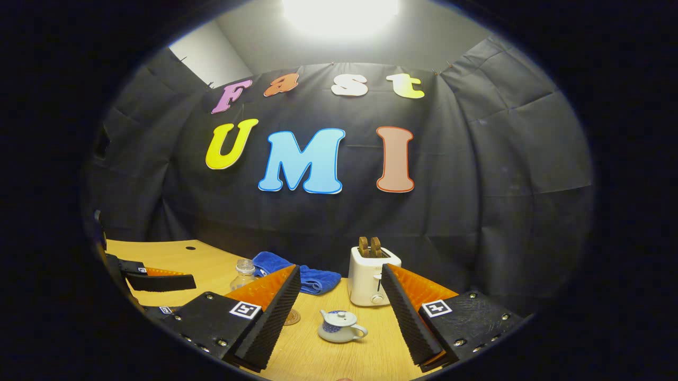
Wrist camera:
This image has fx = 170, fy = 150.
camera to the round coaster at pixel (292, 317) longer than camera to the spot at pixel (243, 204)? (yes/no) No.
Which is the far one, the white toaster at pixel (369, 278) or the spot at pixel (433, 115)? The spot at pixel (433, 115).
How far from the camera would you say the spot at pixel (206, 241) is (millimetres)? 648mm.
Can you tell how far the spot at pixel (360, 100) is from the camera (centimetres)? 71.6cm.
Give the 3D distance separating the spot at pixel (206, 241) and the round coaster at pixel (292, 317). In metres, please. 0.681m.
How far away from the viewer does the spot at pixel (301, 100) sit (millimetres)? 731mm.
